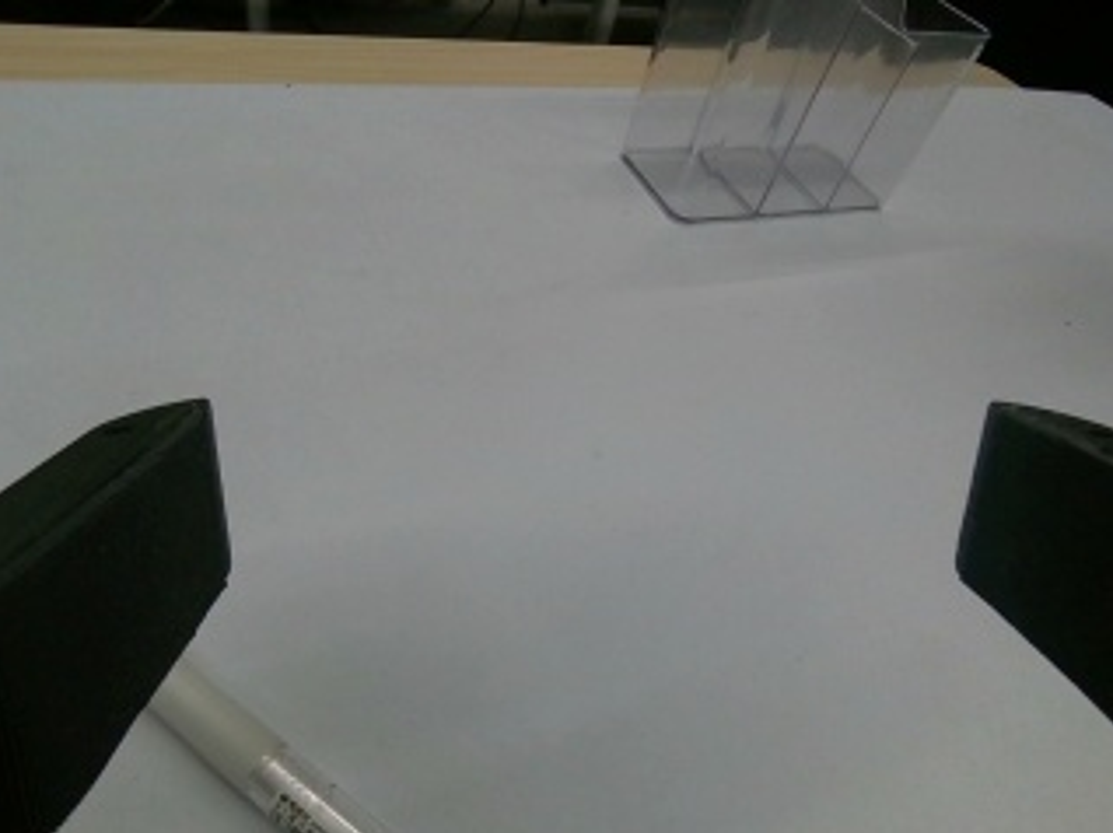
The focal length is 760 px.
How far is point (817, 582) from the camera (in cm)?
22.0
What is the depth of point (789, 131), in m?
0.318
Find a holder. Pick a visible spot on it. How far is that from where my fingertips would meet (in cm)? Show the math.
Where the fingertips would meet: at (610, 433), depth ~ 11.2 cm
Holder: at (796, 89), depth ~ 30.5 cm
Forward = object depth - fingertip depth = 30.5 - 11.2 = 19.3 cm
Right of the fingertips ~ 9.2 cm
Down from the fingertips ~ -13.6 cm
Distance = sqrt(forward**2 + right**2 + down**2) = sqrt(19.3**2 + 9.2**2 + (-13.6)**2) = 25.3 cm
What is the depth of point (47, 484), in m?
0.068
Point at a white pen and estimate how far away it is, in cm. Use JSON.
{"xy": [239, 747], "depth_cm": 15.8}
